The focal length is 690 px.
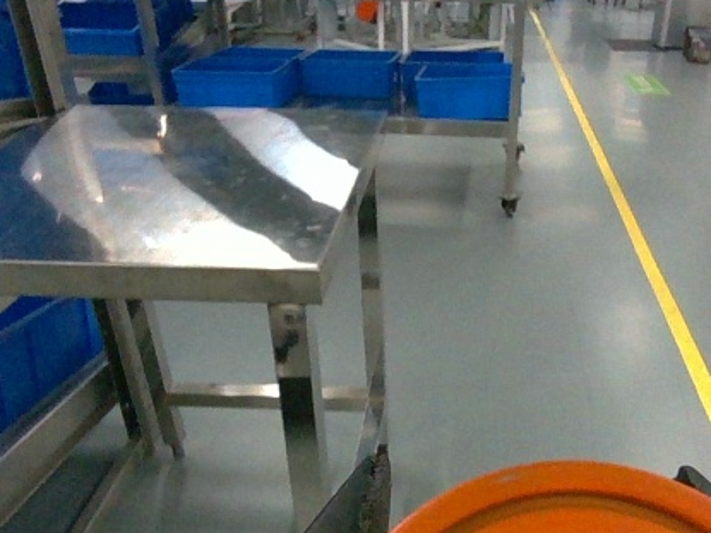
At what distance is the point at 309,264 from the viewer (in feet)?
2.209

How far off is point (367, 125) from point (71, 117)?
0.488 meters

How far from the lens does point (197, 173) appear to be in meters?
0.941

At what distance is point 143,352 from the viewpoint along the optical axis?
1.454 m

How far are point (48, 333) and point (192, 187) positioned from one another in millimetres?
653

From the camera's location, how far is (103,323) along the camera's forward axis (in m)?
1.417

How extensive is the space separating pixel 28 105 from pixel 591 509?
1320 mm

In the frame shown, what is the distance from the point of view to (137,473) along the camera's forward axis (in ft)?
5.128

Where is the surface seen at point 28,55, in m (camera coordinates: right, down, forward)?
(-0.515, -0.333, 1.198)

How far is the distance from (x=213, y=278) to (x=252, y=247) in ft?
0.188

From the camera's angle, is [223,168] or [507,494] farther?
[223,168]

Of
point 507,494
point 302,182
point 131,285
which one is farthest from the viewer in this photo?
point 302,182

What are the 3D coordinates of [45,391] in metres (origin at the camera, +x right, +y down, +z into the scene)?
(-0.580, 0.240, 1.367)

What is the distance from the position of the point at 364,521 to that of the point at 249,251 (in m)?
0.652

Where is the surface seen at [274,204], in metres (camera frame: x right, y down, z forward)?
(-0.091, -0.070, 0.826)

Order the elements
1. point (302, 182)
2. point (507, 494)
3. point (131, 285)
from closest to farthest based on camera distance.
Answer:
point (507, 494)
point (131, 285)
point (302, 182)

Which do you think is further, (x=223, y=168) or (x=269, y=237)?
(x=223, y=168)

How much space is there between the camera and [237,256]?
2.301 ft

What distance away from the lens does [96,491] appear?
1416 millimetres

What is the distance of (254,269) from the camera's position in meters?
0.673

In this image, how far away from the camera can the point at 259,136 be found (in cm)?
109.5

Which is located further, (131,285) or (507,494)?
(131,285)

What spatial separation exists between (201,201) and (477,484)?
80.6 cm
